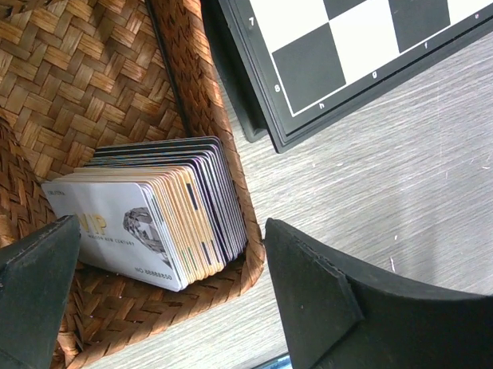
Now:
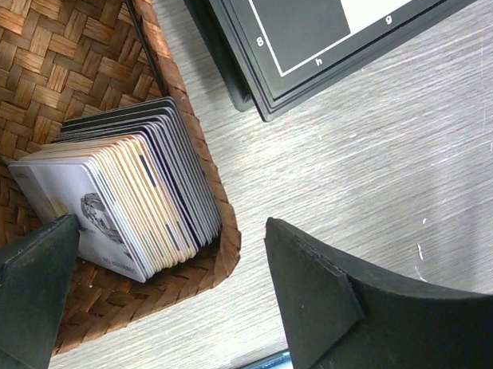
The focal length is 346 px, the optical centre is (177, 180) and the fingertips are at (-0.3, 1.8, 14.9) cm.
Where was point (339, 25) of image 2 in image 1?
[337, 78]
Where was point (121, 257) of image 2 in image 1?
[160, 270]
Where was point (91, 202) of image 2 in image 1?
[137, 216]
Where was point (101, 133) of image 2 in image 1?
[144, 162]
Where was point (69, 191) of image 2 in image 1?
[114, 209]
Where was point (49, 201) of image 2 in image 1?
[84, 216]
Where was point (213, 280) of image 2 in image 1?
[240, 289]
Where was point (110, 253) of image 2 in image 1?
[148, 268]
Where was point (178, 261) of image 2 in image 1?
[209, 274]
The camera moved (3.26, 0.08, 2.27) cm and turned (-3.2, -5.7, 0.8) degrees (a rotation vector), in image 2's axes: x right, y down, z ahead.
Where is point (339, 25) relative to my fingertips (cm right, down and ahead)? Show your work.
Match in image 1: (337, 78)
Lens distortion: small
Corrected for the turn = (337, 78) rotated by (3.2, 5.7, -0.8) degrees = (383, 48)
Shift in x = 383 - 339 = 44 px
Pixels from centre = 383 - 177 = 206 px
Depth = (focal length * move right - pixels from centre * move ahead) / shift = (346 * 3.26 - 206 * 2.27) / 44 = (1127.96 - 467.62) / 44 = 660.34 / 44 = 15.0 cm
Right of the camera = (x - centre x) * depth / focal length = (339 - 177) * 15.0 / 346 = 7.0 cm
Down from the camera = (y - centre y) * depth / focal length = (25 - 180) * 15.0 / 346 = -6.7 cm
From the fingertips = (right, down, depth) - fingertips = (7.0, -6.7, 15.0) - (-0.3, 1.8, 14.9) = (7.3, -8.5, 0.1) cm
Would closing now pinch that exact spot? no
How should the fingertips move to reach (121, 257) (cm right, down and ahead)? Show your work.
Match in image 1: (160, 270)
Lens distortion: small
Corrected for the turn = (160, 270) rotated by (3.2, 5.7, -0.8) degrees = (196, 250)
Shift in x = 196 - 121 = 75 px
Pixels from centre = 196 - 177 = 19 px
Depth = (focal length * move right - pixels from centre * move ahead) / shift = (346 * 3.26 - 19 * 2.27) / 75 = (1127.96 - 43.13) / 75 = 1084.83 / 75 = 14.5 cm
Right of the camera = (x - centre x) * depth / focal length = (121 - 177) * 14.5 / 346 = -2.3 cm
Down from the camera = (y - centre y) * depth / focal length = (257 - 180) * 14.5 / 346 = 3.2 cm
From the fingertips = (right, down, depth) - fingertips = (-2.3, 3.2, 14.5) - (-0.3, 1.8, 14.9) = (-2.0, 1.4, -0.4) cm
Would closing now pinch that exact spot? maybe
